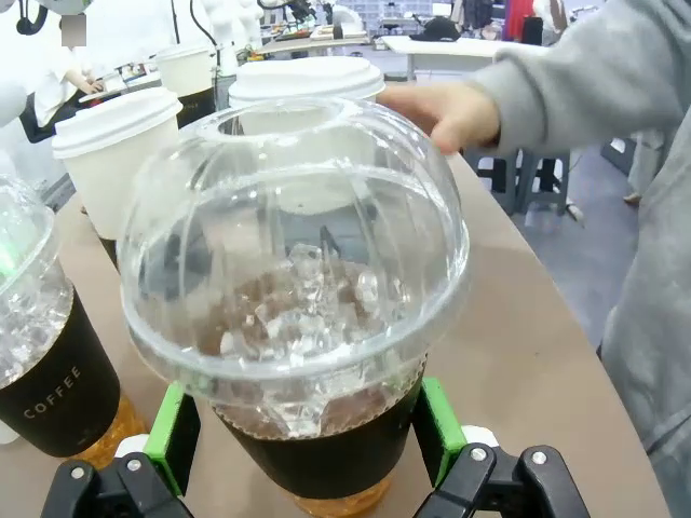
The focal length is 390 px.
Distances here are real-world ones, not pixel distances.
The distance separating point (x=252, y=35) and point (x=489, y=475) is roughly 104.4 in.
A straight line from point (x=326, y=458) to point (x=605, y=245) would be 82.5 in long.
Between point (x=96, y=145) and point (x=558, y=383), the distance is 12.0 in.
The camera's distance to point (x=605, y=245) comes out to 67.1 in.
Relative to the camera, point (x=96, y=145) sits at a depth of 6.8 in.
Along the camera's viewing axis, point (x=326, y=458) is 4.0 in out.
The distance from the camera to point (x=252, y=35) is 84.4 in.
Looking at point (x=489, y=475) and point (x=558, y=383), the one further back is point (x=558, y=383).
